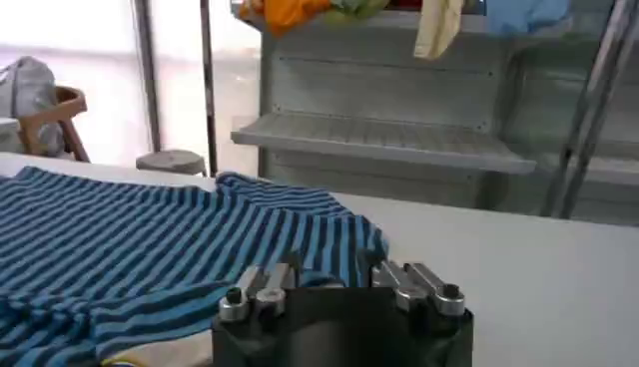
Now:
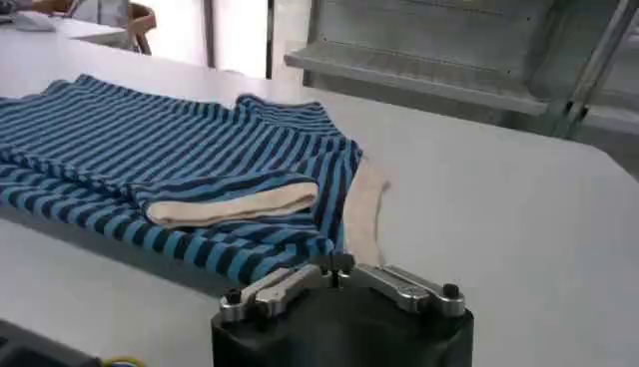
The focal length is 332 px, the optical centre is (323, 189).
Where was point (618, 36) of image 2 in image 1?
[603, 84]
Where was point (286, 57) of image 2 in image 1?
[234, 134]
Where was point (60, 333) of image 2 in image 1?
out of view
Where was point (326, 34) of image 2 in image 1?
[279, 103]
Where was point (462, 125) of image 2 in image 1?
[475, 219]
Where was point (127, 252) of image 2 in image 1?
out of view
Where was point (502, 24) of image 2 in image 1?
[464, 80]
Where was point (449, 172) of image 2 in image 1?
[506, 343]
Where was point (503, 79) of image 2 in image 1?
[476, 135]
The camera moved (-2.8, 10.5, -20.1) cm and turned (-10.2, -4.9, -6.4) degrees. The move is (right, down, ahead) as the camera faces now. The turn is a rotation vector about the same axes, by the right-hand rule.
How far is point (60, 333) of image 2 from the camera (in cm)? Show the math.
Match in image 1: out of view, so can't triangulate
Depth by eye ≈ 19.7 cm
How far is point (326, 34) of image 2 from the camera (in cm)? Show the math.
Match in image 1: (279, 103)
Lens distortion: small
Without the rotation = (279, 103) rotated by (10.2, 4.9, 6.4) degrees = (320, 34)
Parallax in x = 320 − 326 = -6 px, too small to triangulate
Depth by eye ≈ 148.0 cm
